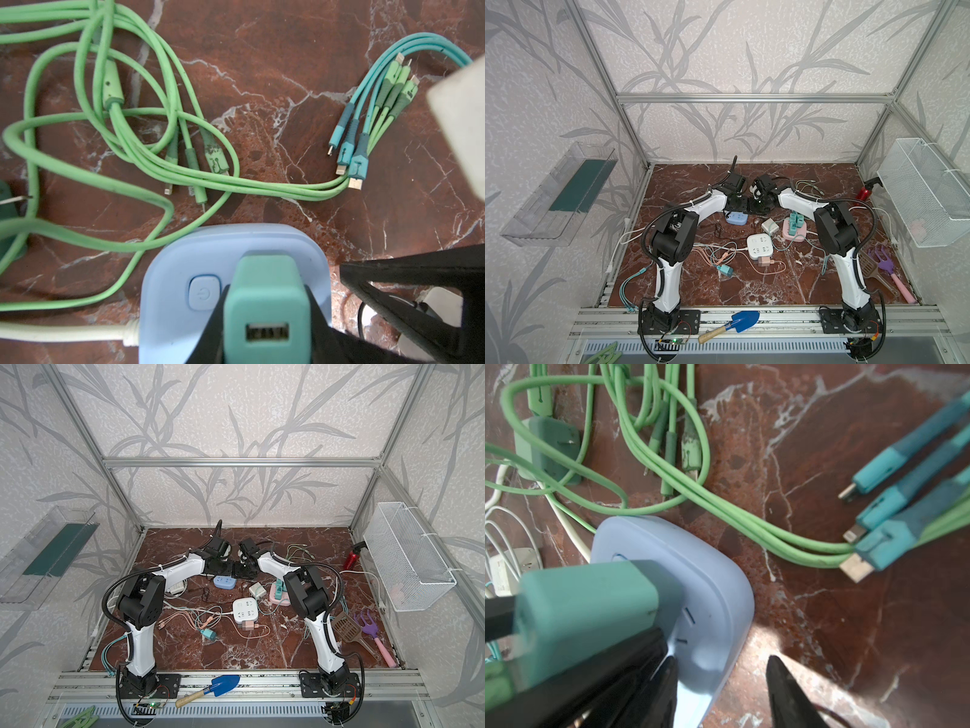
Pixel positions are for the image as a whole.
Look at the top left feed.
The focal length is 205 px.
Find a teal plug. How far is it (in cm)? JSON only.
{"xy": [264, 271], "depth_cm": 7.7}
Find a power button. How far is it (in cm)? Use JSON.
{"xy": [205, 292], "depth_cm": 10.0}
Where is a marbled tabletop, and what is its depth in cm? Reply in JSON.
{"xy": [279, 63], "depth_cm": 14.0}
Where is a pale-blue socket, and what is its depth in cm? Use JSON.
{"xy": [176, 252], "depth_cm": 9.9}
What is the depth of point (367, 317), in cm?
15.0
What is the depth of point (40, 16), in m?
0.111
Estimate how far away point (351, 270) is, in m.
0.126
